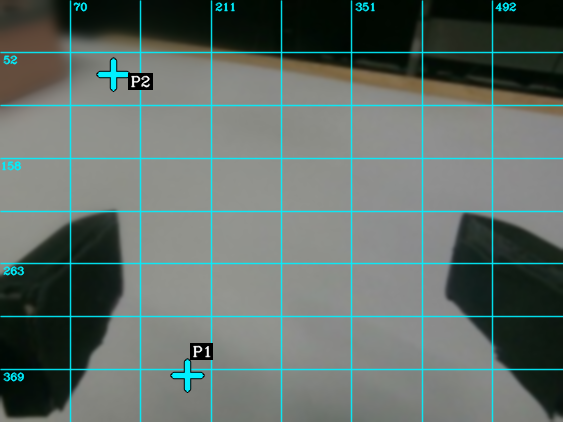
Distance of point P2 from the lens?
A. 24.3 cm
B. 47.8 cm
B. 47.8 cm
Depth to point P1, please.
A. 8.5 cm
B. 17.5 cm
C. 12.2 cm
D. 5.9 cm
B. 17.5 cm
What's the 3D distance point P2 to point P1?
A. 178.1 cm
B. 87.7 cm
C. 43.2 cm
C. 43.2 cm
